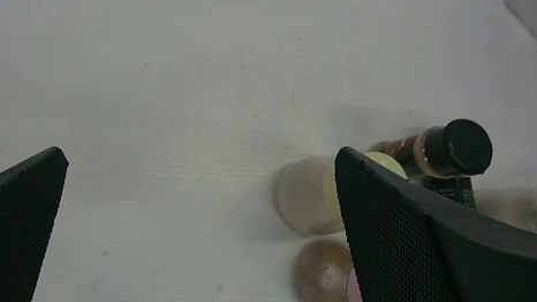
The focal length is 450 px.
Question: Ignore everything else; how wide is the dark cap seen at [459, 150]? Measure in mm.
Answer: Roughly 46 mm.

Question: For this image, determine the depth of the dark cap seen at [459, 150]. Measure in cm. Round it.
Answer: That's 31 cm.

